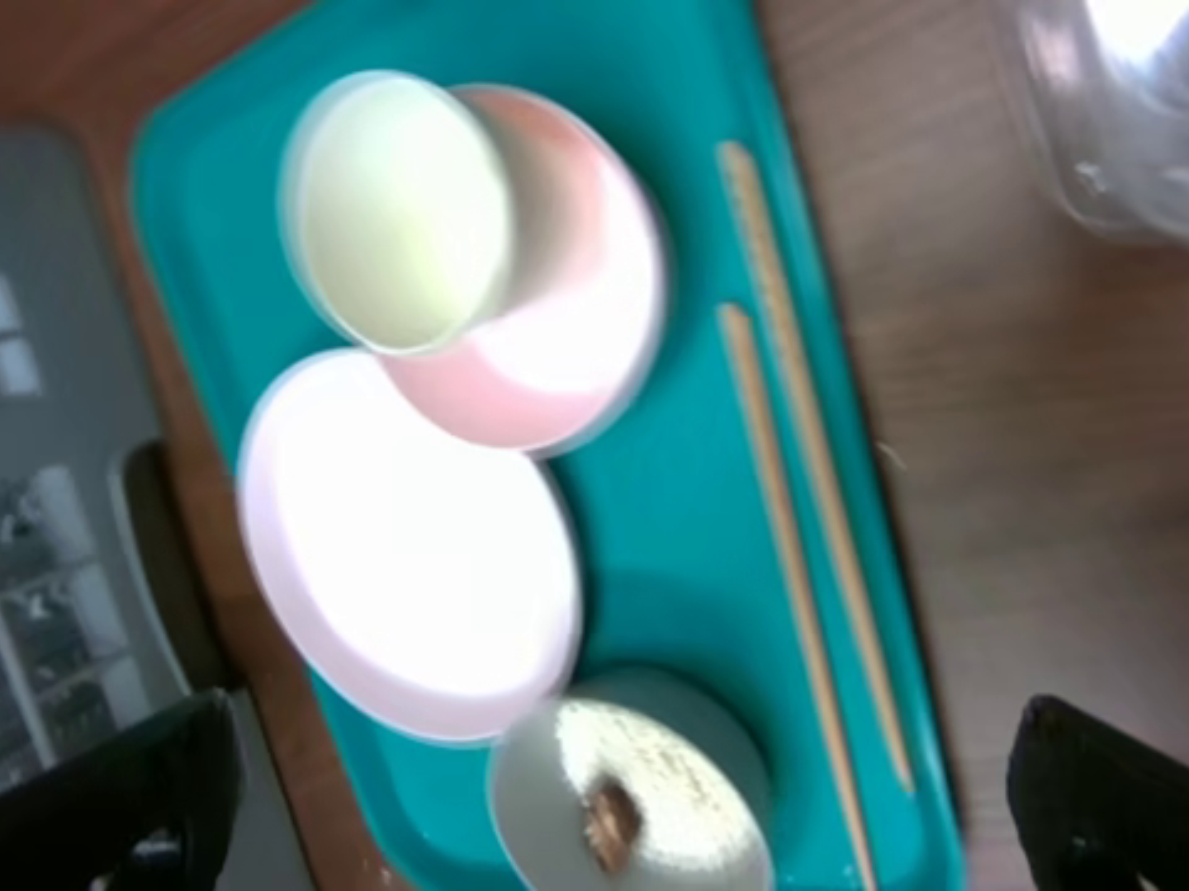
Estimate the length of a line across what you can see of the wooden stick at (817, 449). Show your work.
Physical size ~ 24.1 cm
Opposite edges: (732, 143), (911, 787)
Size in pixels = sqrt((911 - 732)**2 + (787 - 143)**2) = 668 px
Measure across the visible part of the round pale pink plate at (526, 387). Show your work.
Physical size ~ 11.3 cm
Opposite edges: (494, 447), (581, 122)
Size in pixels = sqrt((581 - 494)**2 + (447 - 122)**2) = 336 px
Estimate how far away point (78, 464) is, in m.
0.401
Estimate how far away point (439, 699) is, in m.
0.387
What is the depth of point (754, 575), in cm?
30.7
